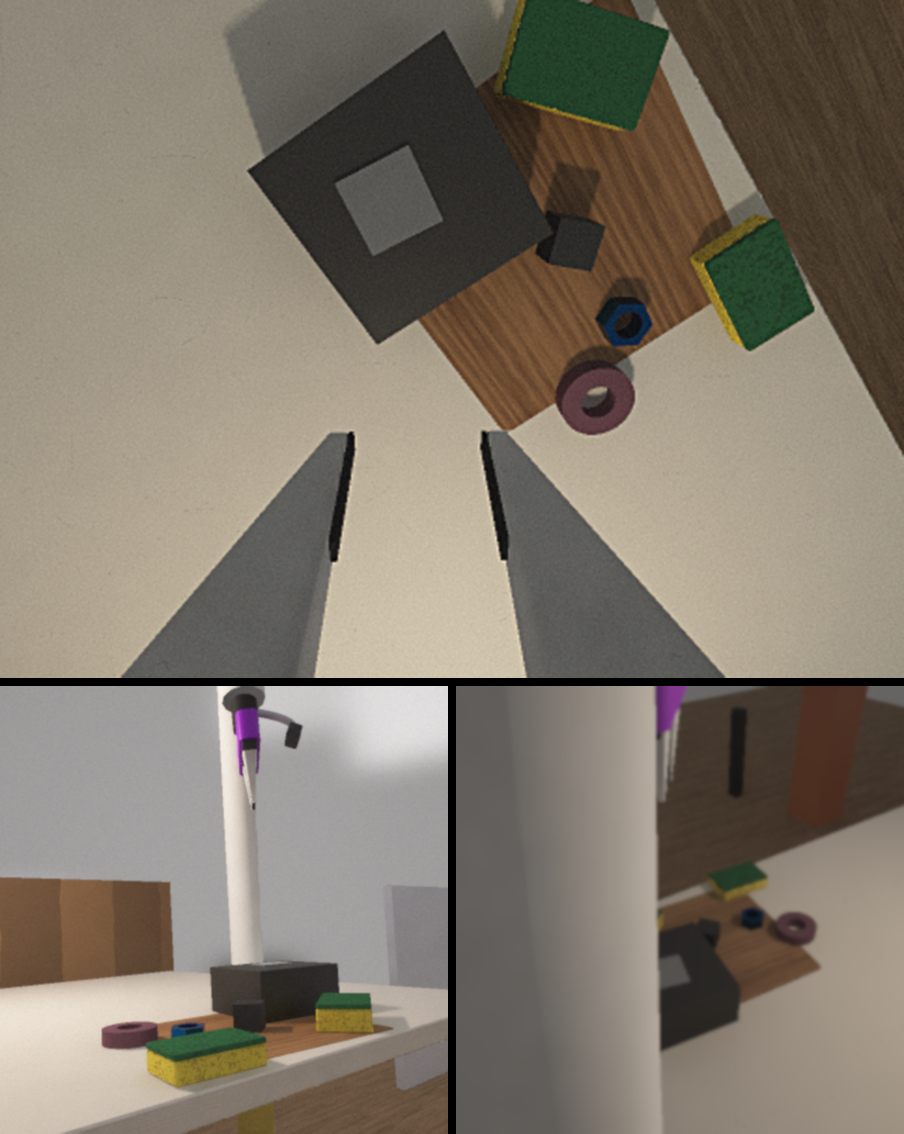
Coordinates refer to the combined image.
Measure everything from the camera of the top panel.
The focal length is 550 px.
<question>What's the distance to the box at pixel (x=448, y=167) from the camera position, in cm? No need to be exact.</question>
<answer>36 cm</answer>
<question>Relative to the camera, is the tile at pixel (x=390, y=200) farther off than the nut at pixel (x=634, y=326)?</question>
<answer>nope</answer>
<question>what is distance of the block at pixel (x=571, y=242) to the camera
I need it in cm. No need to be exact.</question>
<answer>43 cm</answer>
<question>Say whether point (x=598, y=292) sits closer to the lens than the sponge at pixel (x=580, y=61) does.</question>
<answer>nope</answer>
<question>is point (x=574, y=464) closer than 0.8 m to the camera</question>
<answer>yep</answer>
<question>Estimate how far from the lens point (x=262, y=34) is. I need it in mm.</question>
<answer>381 mm</answer>
